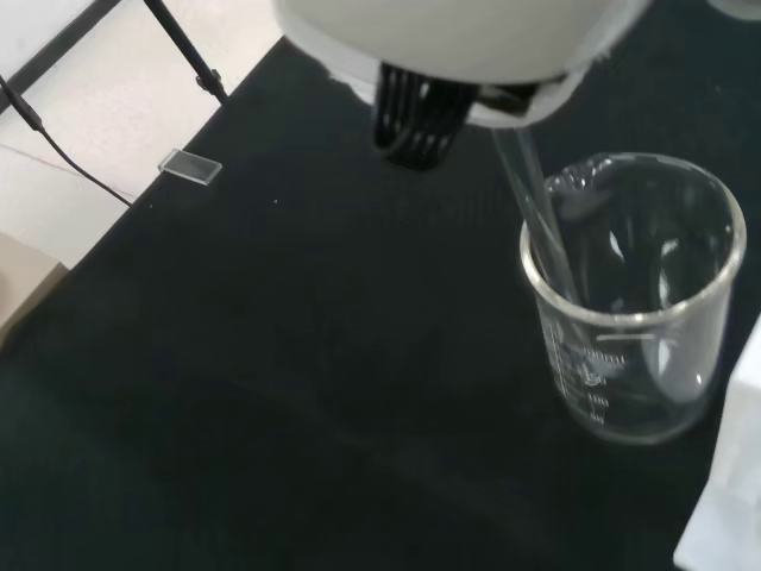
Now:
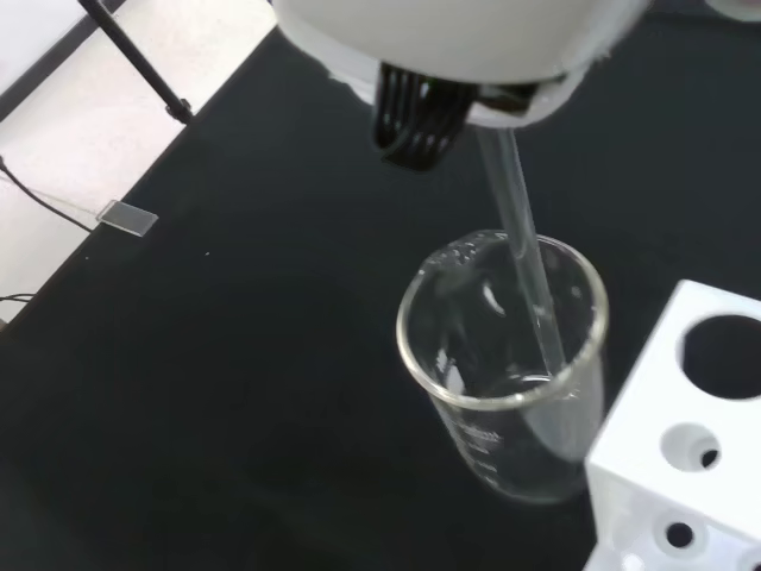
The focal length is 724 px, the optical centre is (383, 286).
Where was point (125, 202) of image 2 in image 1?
[187, 152]
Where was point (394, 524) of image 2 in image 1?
[486, 463]
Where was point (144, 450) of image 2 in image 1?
[221, 390]
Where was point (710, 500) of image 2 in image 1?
out of view
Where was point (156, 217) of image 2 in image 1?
[220, 165]
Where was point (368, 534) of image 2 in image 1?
[459, 473]
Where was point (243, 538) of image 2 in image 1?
[328, 475]
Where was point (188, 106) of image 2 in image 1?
[218, 77]
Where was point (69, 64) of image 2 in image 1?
[89, 40]
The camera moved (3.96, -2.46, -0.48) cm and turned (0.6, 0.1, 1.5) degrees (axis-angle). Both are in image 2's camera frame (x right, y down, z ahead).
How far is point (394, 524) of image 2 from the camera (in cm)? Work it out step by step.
In image 1: (486, 463)
Lens distortion: small
Corrected for the turn = (486, 463) rotated by (-0.6, -0.1, -1.5) degrees = (490, 468)
Shift in x = 490 − 394 = 96 px
Pixels from centre = 490 − 383 = 107 px
Depth = (focal length × move right − pixels from centre × move ahead) / shift = (724 × 3.96 − 107 × (-0.48)) / 96 = (2867.04 − (-51.36)) / 96 = 2918.4 / 96 = 30.4 cm
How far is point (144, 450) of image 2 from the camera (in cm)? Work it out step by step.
In image 1: (221, 390)
Lens distortion: small
Corrected for the turn = (221, 390) rotated by (-0.6, -0.1, -1.5) degrees = (222, 402)
Shift in x = 222 − 144 = 78 px
Pixels from centre = 222 − 383 = -161 px
Depth = (focal length × move right − pixels from centre × move ahead) / shift = (724 × 3.96 − (-161) × (-0.48)) / 78 = (2867.04 − 77.28) / 78 = 2789.76 / 78 = 35.8 cm
